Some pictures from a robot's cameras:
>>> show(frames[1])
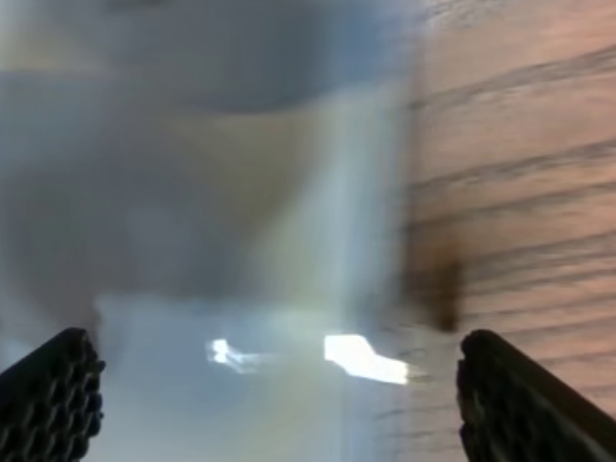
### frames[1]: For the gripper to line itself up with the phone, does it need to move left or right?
Left.

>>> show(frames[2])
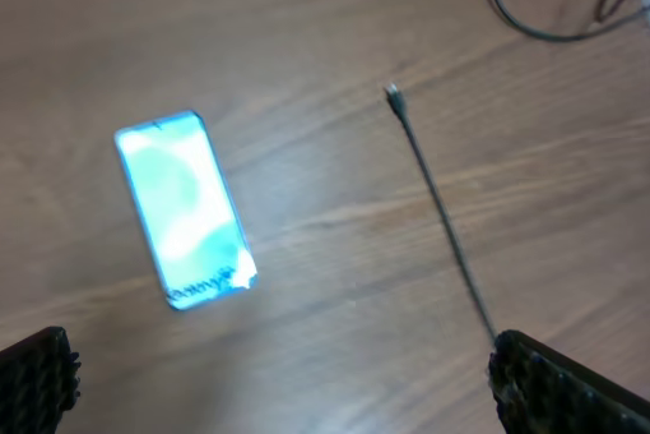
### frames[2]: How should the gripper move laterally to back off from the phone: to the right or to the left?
Right.

